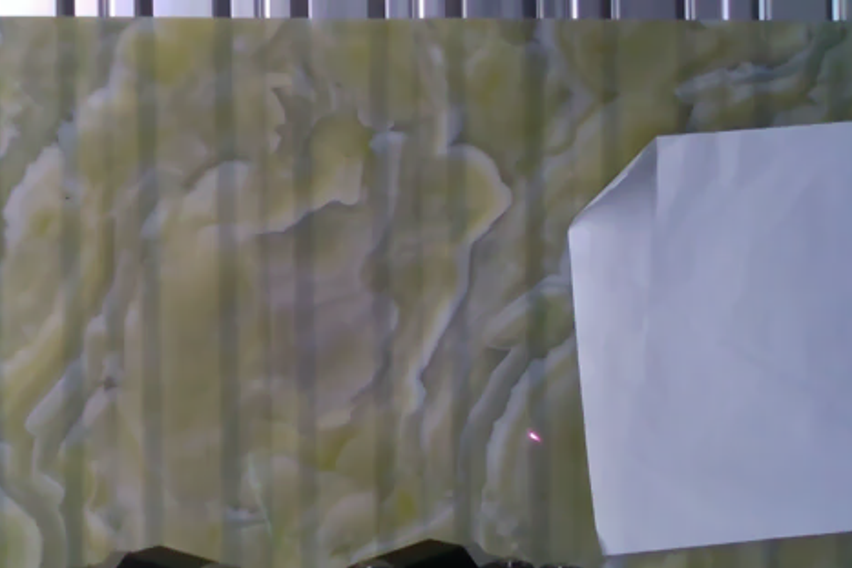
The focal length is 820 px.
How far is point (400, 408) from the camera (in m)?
0.42
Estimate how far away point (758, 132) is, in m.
0.43
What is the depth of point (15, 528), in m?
0.42
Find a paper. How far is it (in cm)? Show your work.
Location: (730, 240)
Edge pixels: (725, 134), (758, 540)
Size in the image = √((758 − 725)² + (540 − 134)²) = 407 px
Physical size ≈ 21.0 cm
Depth = focal length × physical size / size in the image = 820 × 21.0 / 407 = 42.3 cm
